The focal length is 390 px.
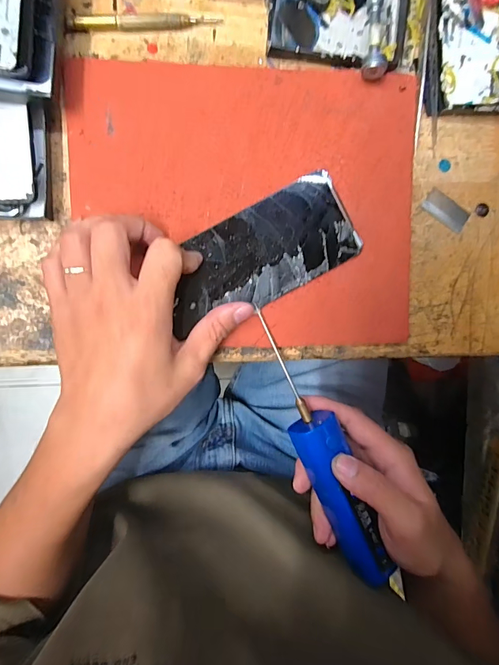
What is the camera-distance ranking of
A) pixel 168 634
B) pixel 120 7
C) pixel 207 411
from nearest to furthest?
pixel 168 634 → pixel 120 7 → pixel 207 411

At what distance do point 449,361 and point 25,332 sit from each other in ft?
2.066

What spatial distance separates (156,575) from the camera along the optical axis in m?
0.281

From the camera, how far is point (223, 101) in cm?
28.6

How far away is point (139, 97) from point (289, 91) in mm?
108

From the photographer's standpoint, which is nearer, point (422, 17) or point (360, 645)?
point (360, 645)

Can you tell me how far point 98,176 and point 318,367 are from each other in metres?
0.334

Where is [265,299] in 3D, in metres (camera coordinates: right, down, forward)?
(0.012, -0.025, 0.300)

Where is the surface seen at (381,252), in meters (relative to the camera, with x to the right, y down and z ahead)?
(0.101, -0.061, 0.304)

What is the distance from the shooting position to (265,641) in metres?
0.257

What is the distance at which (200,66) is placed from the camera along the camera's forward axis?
0.284 m

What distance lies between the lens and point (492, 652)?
11.96 inches

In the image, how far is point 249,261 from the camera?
0.297 meters

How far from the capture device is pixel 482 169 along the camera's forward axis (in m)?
0.311

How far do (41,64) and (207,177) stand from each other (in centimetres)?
12.4

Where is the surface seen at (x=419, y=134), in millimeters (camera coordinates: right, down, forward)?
(130, -152, 304)

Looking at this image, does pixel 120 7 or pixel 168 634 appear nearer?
pixel 168 634

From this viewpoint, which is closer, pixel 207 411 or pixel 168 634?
pixel 168 634

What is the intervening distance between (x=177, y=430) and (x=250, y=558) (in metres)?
0.162

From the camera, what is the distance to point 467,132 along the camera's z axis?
30.7 centimetres

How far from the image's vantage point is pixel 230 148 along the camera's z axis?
289mm

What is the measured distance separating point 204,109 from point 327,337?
0.192 meters

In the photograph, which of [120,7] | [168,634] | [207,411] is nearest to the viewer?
[168,634]
